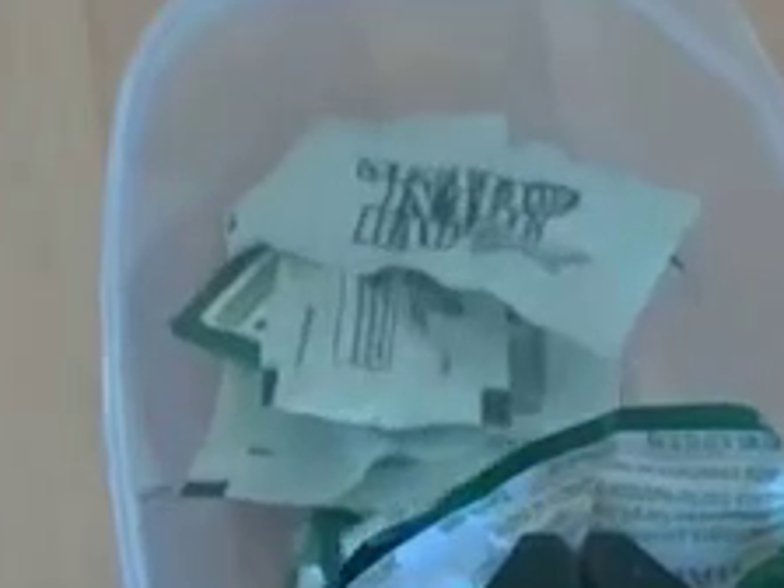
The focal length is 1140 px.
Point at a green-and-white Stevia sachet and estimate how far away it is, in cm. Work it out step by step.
Location: (540, 232)
Opposite edges: (281, 166), (658, 275)
Size in the image = √((658 − 281)² + (275 − 166)²) = 392 px
True size ≈ 6.0 cm
Depth = focal length × true size ÷ size in the image = 1140 × 6.0 ÷ 392 = 17.4 cm
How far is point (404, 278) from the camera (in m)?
0.161
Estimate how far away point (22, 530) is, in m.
0.174
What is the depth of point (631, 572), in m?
0.097
